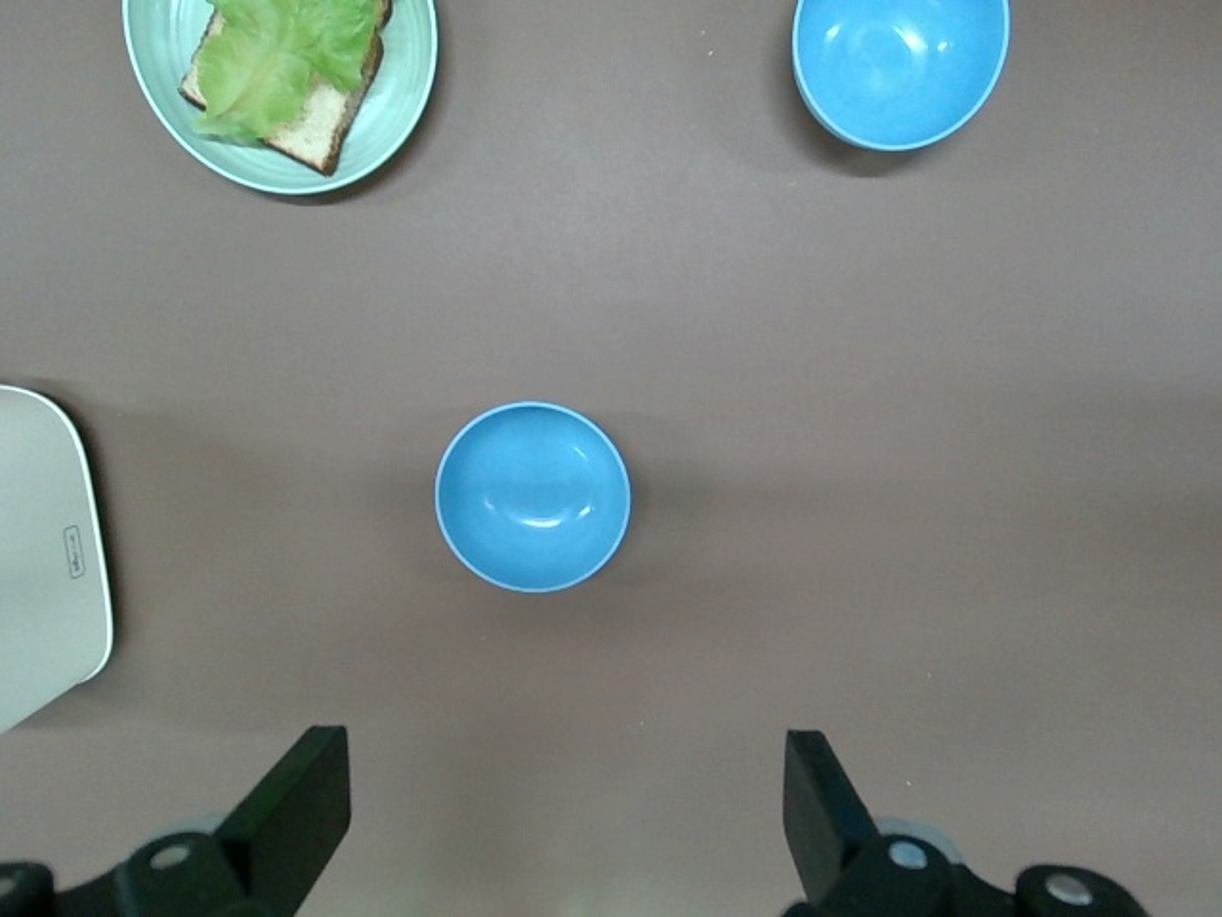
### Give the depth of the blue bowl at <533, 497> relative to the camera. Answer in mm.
550mm

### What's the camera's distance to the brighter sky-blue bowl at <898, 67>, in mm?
496mm

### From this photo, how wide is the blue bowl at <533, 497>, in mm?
137mm

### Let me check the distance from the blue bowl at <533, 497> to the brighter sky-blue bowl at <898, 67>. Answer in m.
0.390m

